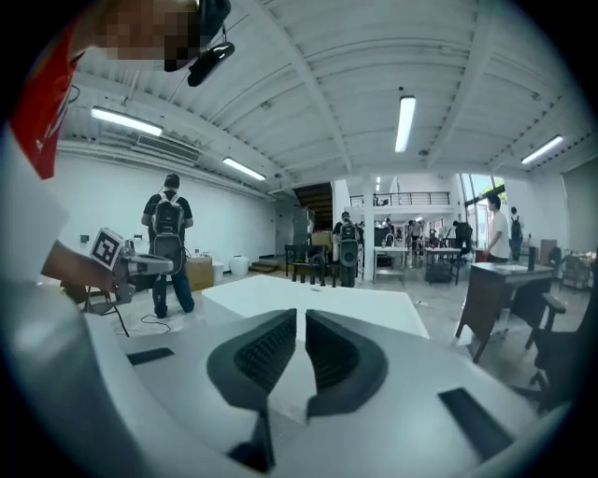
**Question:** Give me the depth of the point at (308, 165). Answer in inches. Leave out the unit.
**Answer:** 137.4

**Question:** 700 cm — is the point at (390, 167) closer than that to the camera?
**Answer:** Yes.

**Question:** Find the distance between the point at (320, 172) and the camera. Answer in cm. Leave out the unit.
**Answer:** 372.2

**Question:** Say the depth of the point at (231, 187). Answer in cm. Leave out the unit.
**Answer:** 364.4

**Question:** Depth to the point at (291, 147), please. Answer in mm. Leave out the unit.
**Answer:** 2649

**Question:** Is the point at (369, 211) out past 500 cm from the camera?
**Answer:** No.

